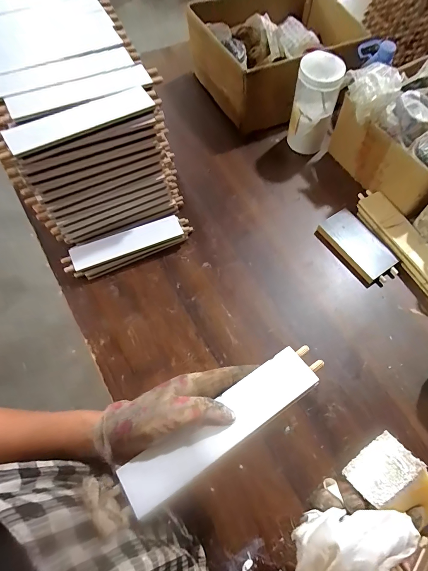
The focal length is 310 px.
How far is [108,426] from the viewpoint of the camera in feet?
0.859

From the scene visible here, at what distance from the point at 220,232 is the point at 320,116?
0.309m

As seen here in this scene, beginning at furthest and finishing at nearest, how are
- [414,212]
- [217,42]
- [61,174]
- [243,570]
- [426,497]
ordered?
[217,42] → [414,212] → [61,174] → [243,570] → [426,497]

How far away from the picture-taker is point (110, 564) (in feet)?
0.626

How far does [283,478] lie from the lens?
0.406 meters

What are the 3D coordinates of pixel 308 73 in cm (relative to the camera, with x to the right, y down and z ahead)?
(17.4, -36.4, 59.6)

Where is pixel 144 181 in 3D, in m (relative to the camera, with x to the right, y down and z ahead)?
(-0.107, -0.162, 0.570)

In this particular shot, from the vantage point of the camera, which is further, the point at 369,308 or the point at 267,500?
the point at 369,308

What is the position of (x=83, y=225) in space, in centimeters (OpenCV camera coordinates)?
(-21.2, -8.9, 57.9)

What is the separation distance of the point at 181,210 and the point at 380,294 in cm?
41.5

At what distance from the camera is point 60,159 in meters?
0.488

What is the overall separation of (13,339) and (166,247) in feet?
3.667

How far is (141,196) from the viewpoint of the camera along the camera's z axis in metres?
0.589

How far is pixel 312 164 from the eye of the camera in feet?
2.334

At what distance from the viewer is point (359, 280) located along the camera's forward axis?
560mm

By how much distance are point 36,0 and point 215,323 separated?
0.598 metres

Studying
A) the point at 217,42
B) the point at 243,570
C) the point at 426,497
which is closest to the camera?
the point at 426,497

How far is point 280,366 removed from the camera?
0.931 feet

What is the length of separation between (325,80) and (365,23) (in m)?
0.439

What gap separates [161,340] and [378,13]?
37.25 inches

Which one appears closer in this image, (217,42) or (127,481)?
(127,481)

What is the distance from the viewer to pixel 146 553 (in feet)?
0.715

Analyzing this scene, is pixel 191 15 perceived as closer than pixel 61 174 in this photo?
No
